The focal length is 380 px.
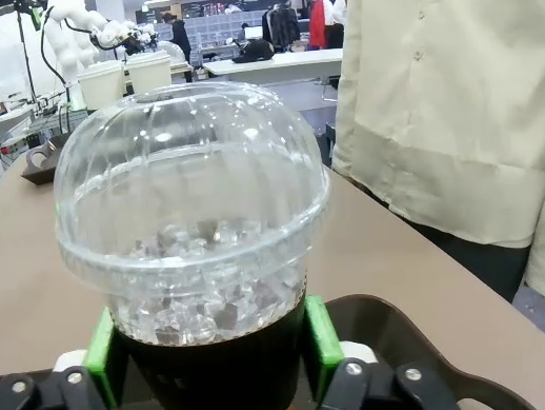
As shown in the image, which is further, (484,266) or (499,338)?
(484,266)

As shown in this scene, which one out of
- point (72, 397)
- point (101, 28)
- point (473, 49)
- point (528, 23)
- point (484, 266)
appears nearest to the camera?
point (72, 397)

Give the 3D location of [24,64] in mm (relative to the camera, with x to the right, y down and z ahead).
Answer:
(-1728, -979, 2144)

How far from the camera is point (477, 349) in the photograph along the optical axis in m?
0.225

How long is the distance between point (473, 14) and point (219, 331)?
0.449m

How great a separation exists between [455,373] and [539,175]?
0.320 m

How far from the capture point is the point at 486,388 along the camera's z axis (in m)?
0.163

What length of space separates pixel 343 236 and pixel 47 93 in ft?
9.022

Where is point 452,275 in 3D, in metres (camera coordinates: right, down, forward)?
(0.155, 0.061, 0.298)

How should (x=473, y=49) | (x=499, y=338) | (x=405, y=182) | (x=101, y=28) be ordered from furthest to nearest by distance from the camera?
(x=101, y=28) > (x=405, y=182) > (x=473, y=49) > (x=499, y=338)

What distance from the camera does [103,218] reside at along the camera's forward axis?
88mm

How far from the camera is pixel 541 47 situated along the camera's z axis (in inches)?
12.85

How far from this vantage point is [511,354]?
213 mm

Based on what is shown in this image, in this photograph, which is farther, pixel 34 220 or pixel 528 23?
pixel 34 220

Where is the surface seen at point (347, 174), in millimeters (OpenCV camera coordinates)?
(134, -54, 670)

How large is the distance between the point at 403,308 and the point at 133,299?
0.771 ft

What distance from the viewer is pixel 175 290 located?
8.6cm

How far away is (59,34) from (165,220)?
2565 millimetres

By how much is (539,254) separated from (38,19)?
80.9cm

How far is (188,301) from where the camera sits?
0.090 meters

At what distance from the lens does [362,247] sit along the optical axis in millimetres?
354

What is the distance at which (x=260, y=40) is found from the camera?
6.755 ft

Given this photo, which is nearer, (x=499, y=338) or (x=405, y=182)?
(x=499, y=338)
